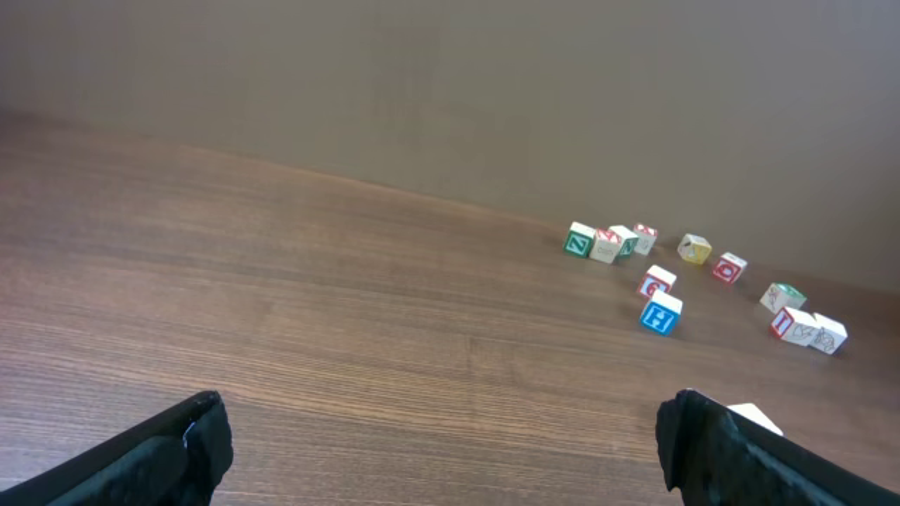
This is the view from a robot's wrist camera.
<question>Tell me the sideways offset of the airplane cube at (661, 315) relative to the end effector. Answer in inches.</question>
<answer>Around 8.3 in right.</answer>
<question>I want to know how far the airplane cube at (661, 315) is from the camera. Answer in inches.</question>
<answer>About 18.0 in from the camera.</answer>
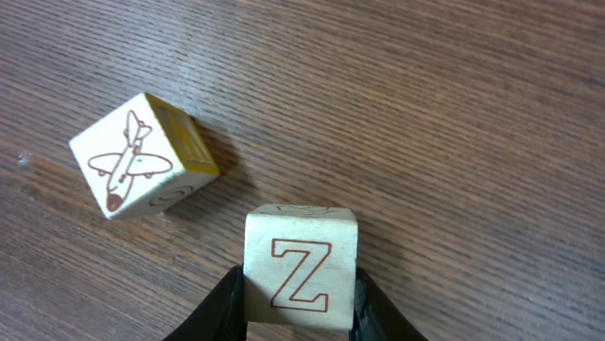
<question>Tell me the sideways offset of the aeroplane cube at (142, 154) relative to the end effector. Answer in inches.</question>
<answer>Around 1.9 in left.</answer>
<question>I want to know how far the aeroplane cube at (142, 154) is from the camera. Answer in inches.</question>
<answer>About 3.7 in from the camera.</answer>
